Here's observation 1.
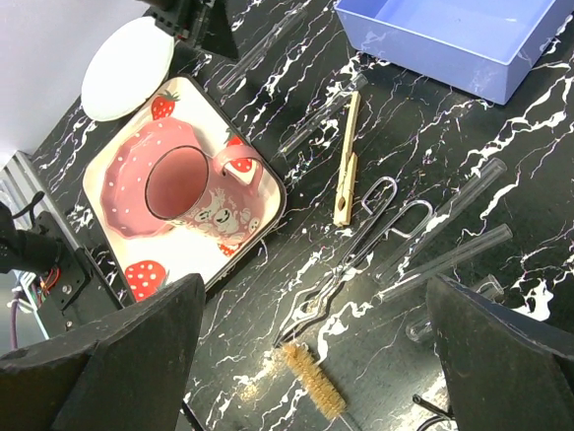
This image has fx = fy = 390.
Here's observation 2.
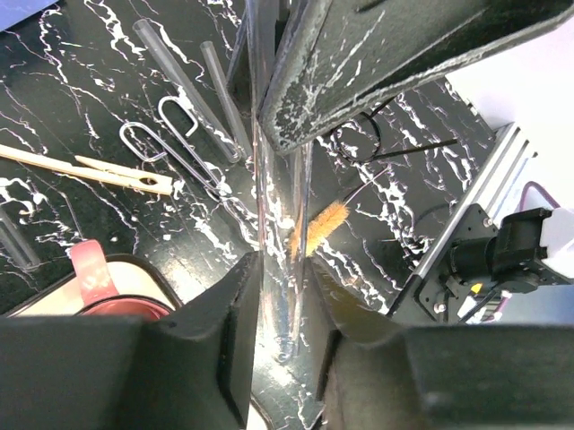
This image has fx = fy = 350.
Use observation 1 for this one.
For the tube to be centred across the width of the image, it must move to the left.
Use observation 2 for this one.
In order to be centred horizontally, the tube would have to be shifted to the right.
